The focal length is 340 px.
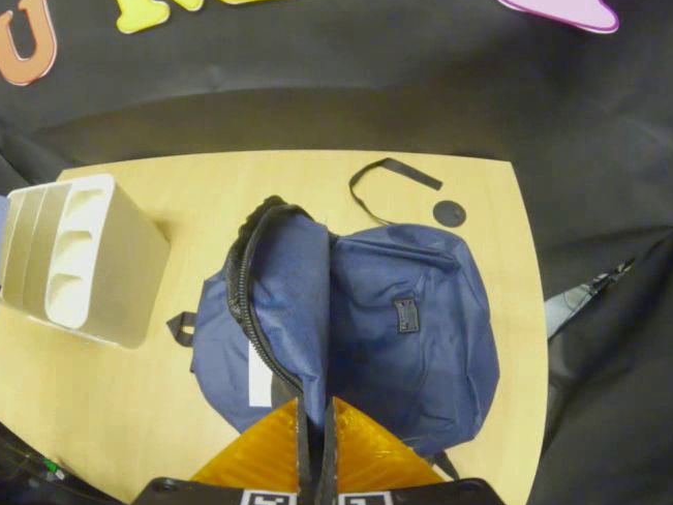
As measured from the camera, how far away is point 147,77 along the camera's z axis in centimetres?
43.8

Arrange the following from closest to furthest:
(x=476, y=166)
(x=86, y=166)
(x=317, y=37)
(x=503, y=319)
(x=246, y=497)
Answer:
(x=246, y=497)
(x=317, y=37)
(x=503, y=319)
(x=476, y=166)
(x=86, y=166)

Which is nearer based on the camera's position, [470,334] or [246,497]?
[246,497]

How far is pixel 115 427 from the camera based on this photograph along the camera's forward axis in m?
0.372

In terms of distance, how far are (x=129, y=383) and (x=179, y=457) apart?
0.510 feet

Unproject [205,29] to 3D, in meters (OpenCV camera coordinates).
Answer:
(-0.188, -0.377, 0.357)

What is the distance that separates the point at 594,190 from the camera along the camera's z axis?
47.8cm

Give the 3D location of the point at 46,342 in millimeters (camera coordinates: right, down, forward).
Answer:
(-585, 202, 455)

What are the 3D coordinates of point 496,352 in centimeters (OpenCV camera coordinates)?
(21.2, 14.7, 38.3)

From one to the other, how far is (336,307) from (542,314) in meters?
0.303

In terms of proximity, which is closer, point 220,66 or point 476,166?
point 220,66

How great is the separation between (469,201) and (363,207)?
0.598 feet

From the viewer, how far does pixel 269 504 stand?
2.28 inches

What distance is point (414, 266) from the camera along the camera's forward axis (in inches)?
17.04

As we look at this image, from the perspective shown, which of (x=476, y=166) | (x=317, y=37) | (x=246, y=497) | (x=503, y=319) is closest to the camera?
(x=246, y=497)

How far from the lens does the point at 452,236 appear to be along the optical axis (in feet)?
1.466

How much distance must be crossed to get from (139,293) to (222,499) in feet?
1.544

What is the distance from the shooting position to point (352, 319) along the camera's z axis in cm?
40.6

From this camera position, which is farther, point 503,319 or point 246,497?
point 503,319

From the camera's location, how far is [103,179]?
1.241 ft

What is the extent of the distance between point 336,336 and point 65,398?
523mm

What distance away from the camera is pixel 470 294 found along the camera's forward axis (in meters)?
0.401

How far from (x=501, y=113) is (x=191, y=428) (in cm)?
70.3
